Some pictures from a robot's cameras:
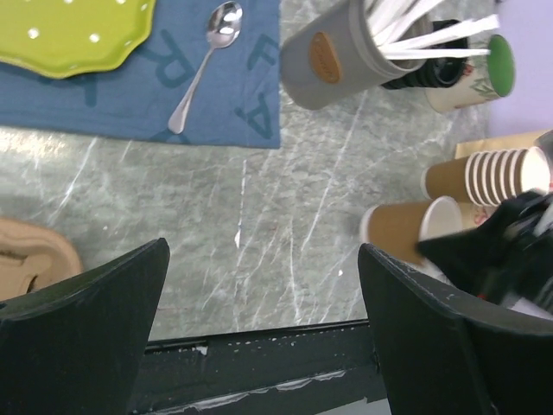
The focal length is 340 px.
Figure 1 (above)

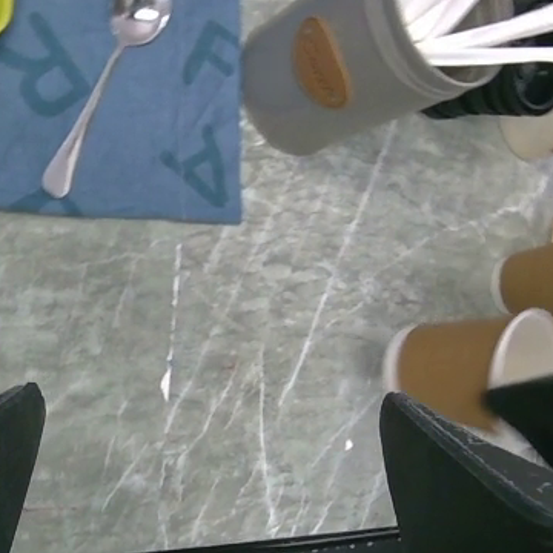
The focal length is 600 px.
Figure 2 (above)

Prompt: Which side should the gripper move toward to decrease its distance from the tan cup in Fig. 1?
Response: right

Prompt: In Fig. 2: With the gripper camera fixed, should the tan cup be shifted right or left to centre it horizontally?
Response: left

